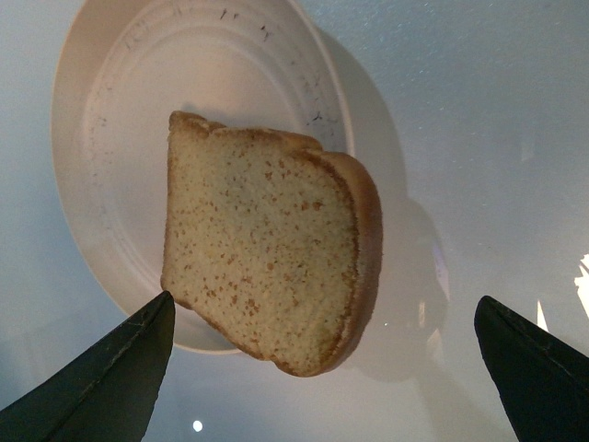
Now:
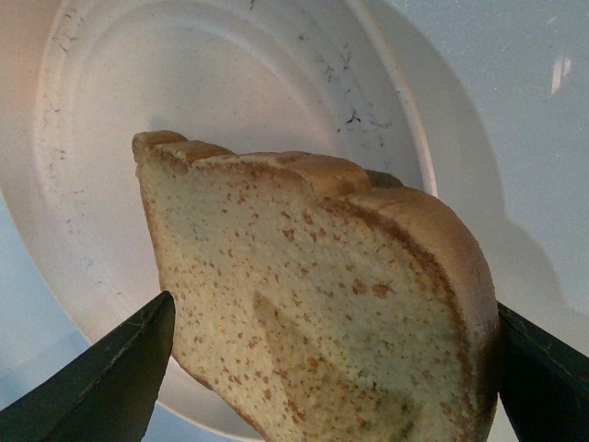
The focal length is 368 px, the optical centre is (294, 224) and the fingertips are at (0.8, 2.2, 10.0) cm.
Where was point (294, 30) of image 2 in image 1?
[289, 58]
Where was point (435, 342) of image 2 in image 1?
[342, 233]
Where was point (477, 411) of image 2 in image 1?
[360, 274]
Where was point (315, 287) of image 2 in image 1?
[279, 210]
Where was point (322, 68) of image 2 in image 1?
[303, 83]
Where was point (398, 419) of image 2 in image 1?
[317, 293]
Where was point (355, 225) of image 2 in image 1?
[307, 165]
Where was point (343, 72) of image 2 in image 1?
[315, 87]
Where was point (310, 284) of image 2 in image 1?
[277, 208]
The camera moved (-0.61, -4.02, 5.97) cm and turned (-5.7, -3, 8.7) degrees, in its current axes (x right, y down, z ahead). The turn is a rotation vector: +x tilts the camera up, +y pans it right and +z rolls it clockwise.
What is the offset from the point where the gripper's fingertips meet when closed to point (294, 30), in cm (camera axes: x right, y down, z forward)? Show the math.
In image 1: (289, 58)
Lens distortion: small
With the camera's turn undone = (289, 58) rotated by (5.7, 3, -8.7) degrees = (279, 13)
Disparity in y = 13 - 30 = -17 px
Pixels from centre = 13 - 224 = -211 px
Depth = (focal length · move down - pixels from centre · move ahead) / disparity = (368 · (-4.02) - (-211) · 5.97) / (-17) = (-1479.36 - (-1259.67)) / (-17) = -219.69 / (-17) = 12.9 cm
Right of the camera = (x - centre x) · depth / focal length = (294 - 294) · 12.9 / 368 = 0.0 cm
Down from the camera = (y - centre y) · depth / focal length = (30 - 224) · 12.9 / 368 = -6.8 cm
From the fingertips = (right, down, depth) - fingertips = (0.0, -6.8, 12.9) - (0.8, 2.2, 10.0) = (-0.8, -9.0, 2.9) cm
Between the fingers? no
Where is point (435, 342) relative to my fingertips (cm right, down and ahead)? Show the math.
In image 1: (342, 233)
Lens distortion: small
With the camera's turn undone = (342, 233) rotated by (5.7, 3, -8.7) degrees = (360, 187)
Disparity in y = 187 - 342 = -155 px
Pixels from centre = 187 - 224 = -37 px
Depth = (focal length · move down - pixels from centre · move ahead) / disparity = (368 · (-4.02) - (-37) · 5.97) / (-155) = (-1479.36 - (-220.89)) / (-155) = -1258.47 / (-155) = 8.1 cm
Right of the camera = (x - centre x) · depth / focal length = (435 - 294) · 8.1 / 368 = 3.1 cm
Down from the camera = (y - centre y) · depth / focal length = (342 - 224) · 8.1 / 368 = 2.6 cm
From the fingertips = (right, down, depth) - fingertips = (3.1, 2.6, 8.1) - (0.8, 2.2, 10.0) = (2.3, 0.4, -1.9) cm
Between the fingers? maybe
